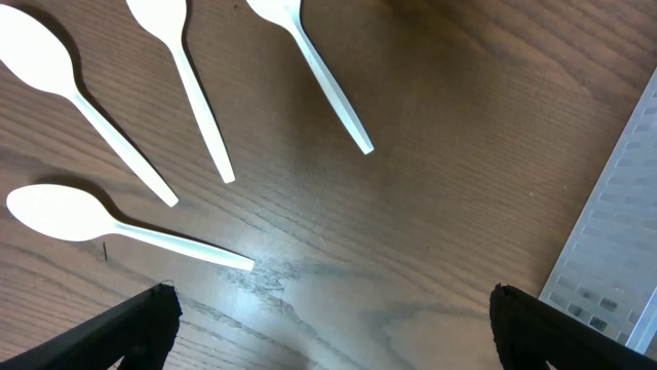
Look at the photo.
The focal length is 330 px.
In a horizontally flipped, selfie-style version of this photo, is the cutlery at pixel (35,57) on the left or right?
Answer:
Right.
From the wrist camera's view, which side of the cutlery faces toward the gripper: left or right?
Answer:
Right.
